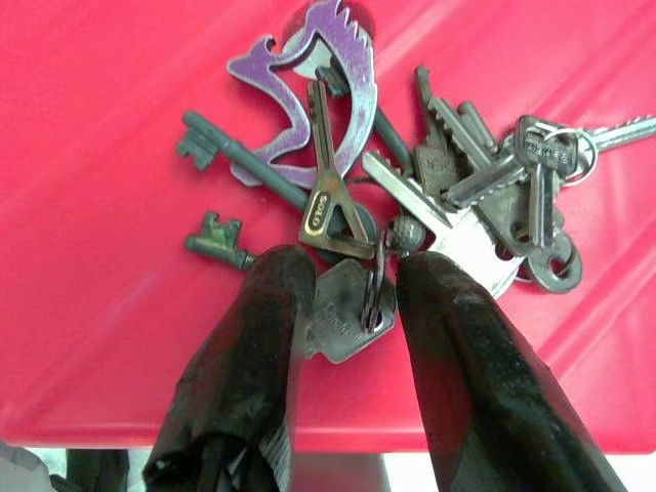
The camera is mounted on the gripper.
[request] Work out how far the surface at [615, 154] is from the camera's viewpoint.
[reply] about 13 cm
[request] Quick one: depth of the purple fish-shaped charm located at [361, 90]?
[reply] about 12 cm
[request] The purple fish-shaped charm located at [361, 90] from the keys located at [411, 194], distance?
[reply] about 3 cm
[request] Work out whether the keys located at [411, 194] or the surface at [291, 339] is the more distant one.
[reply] the keys located at [411, 194]
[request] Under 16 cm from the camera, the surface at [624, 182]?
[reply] yes
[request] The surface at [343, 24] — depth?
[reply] about 12 cm
